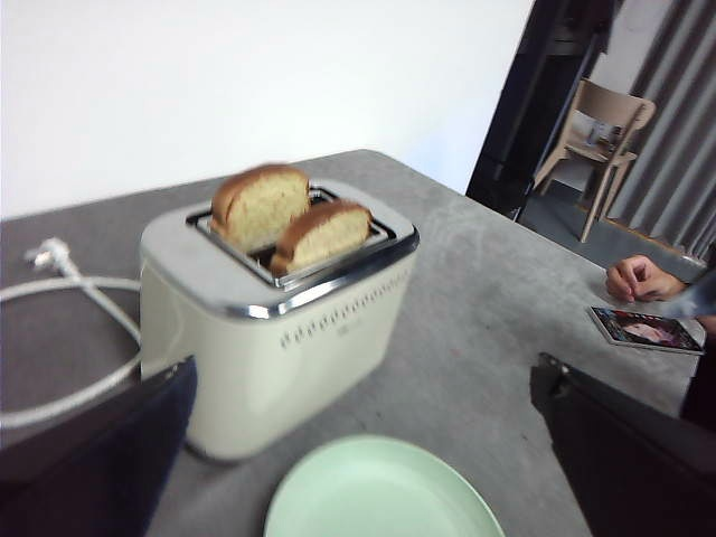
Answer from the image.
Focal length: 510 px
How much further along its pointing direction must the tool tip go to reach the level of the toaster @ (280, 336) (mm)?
224 mm
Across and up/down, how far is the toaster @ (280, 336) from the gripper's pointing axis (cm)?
left by 6.5 cm, then down by 10.9 cm
